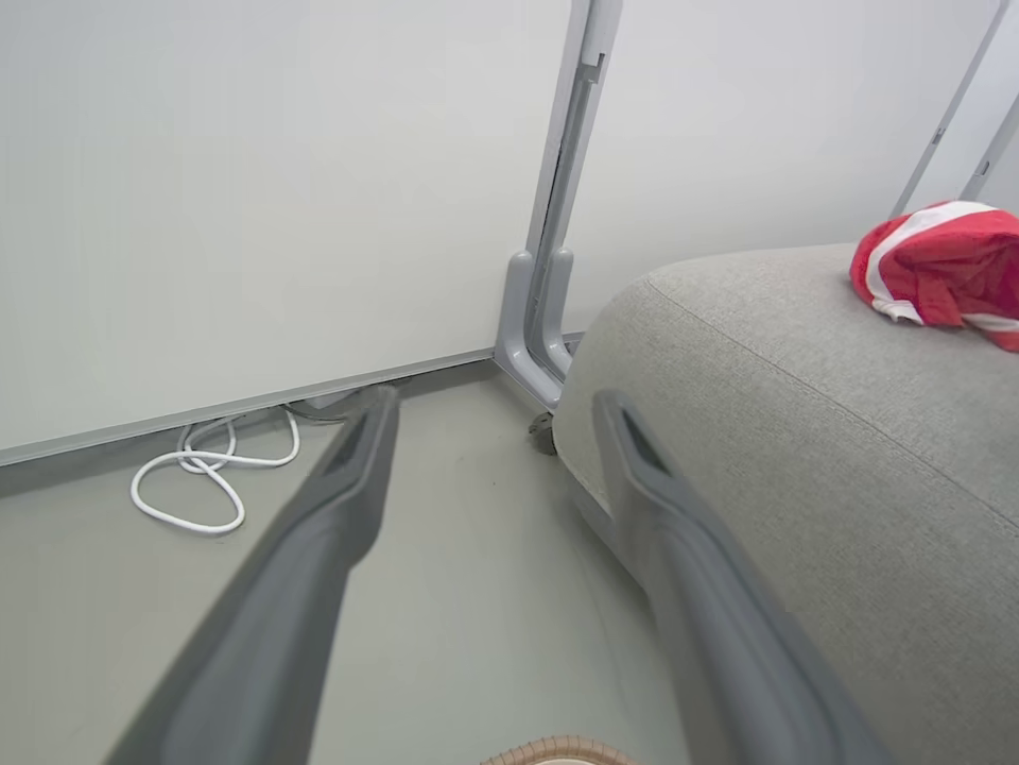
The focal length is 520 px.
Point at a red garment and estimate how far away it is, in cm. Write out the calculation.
Pixel: (950, 269)
Opposite edges: (972, 325), (1003, 211)
Size in pixels = sqrt((1003 - 972)^2 + (325 - 211)^2) = 118 px
True size: about 8.9 cm
Distance = focal length * true size / size in pixels = 520 * 8.9 / 118 = 39.2 cm
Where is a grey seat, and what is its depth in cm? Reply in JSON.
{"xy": [945, 479], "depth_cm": 30.2}
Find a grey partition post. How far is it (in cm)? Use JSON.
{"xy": [530, 343], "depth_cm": 86.2}
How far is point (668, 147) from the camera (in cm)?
78.4
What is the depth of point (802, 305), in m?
0.43
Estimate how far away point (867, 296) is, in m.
0.43
